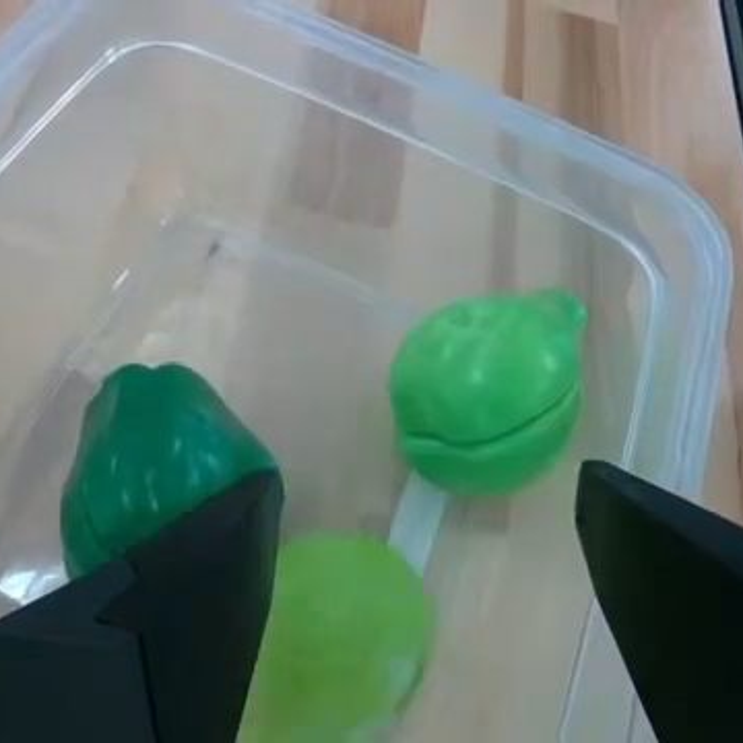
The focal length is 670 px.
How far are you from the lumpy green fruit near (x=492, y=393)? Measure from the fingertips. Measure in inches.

Around 2.0 inches to the lumpy green fruit near (x=492, y=393).

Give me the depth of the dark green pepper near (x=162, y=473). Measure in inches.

Around 5.0 inches.

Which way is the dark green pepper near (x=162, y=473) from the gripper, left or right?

Hmm, left.

